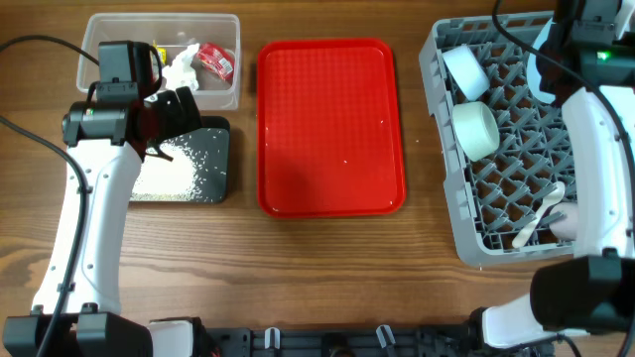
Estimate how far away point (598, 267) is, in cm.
39.9
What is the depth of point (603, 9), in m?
0.498
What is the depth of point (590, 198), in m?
0.445
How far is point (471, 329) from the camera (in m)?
0.702
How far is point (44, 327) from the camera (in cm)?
42.4
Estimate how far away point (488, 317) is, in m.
0.669
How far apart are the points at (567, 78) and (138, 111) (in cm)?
46.8
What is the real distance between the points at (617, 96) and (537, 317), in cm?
24.4
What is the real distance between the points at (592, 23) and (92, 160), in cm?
55.9
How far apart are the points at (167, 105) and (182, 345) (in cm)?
34.6
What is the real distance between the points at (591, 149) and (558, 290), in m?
0.144
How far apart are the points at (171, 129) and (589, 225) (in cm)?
54.7
